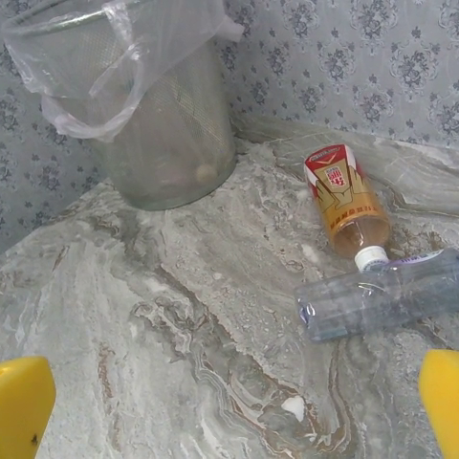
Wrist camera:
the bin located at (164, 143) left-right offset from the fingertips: left 0.089 meters
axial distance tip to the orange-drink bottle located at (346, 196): 0.313 meters
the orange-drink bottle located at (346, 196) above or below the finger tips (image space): above
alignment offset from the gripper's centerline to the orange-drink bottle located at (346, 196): right 0.124 meters, down 0.068 meters
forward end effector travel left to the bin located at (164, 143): 0.428 meters
